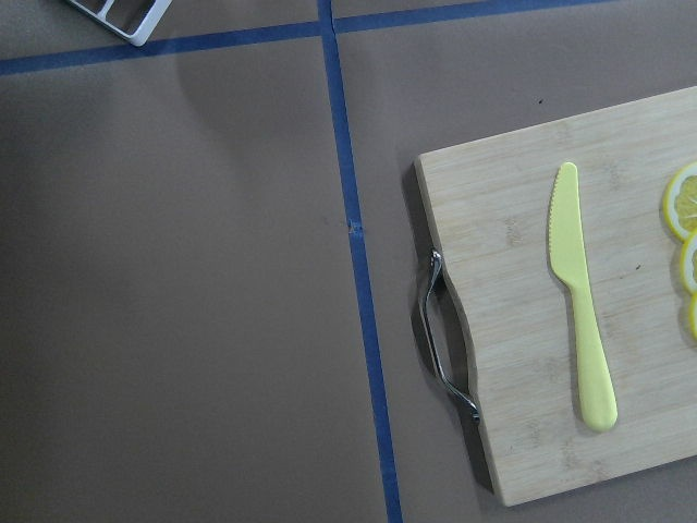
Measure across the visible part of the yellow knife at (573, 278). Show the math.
Actual size: about 17.0 cm
Opposite edges: (556, 175), (599, 432)
Size in pixels = sqrt((599 - 556)^2 + (432 - 175)^2) = 261 px
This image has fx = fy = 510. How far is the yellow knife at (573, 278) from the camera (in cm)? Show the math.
Distance from the camera = focal length * actual size / size in pixels = 510 * 17.0 / 261 = 33.2 cm
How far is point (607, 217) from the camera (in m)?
0.333
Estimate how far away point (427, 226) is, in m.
0.341
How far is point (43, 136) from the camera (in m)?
0.329
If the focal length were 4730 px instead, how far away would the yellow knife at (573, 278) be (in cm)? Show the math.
Distance from the camera = focal length * actual size / size in pixels = 4730 * 17.0 / 261 = 308.1 cm
